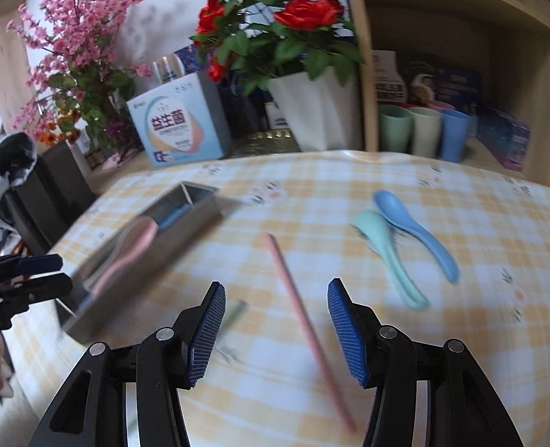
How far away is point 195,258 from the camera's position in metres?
0.283

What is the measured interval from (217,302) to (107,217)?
47.6 centimetres

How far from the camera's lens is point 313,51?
262 millimetres

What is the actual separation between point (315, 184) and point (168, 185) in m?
0.311

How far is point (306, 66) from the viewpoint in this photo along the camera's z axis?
266 mm

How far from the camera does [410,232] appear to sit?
0.764 ft

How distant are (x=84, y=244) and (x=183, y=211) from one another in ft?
0.811

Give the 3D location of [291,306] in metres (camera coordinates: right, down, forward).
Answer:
(0.015, 0.076, 0.210)

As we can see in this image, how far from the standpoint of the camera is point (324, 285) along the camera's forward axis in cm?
22.1

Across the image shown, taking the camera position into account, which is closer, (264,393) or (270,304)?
(264,393)

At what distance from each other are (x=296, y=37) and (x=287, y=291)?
333 millimetres

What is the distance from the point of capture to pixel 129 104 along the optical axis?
0.546 m

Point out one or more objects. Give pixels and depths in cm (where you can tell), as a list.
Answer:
- yellow-checked tablecloth [504, 347]
- long pink plastic chopstick [309, 329]: 18.9 cm

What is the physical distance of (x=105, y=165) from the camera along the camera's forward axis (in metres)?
0.911

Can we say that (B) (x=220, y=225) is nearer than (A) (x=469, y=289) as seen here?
No

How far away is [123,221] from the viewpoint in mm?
401

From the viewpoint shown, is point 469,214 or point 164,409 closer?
point 164,409

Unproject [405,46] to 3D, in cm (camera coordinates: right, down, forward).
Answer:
(36.0, -49.2, 45.1)
